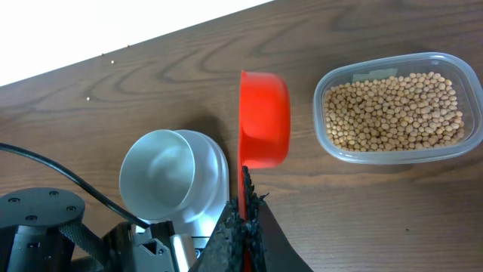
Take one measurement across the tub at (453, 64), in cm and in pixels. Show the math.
True size ≈ 12.2 cm
Edges: (391, 56), (405, 163)
Apparent size = √((405 − 391)² + (163 − 56)²) = 108 px
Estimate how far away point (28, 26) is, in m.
0.497
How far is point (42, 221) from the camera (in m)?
0.180
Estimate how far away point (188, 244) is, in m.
0.239
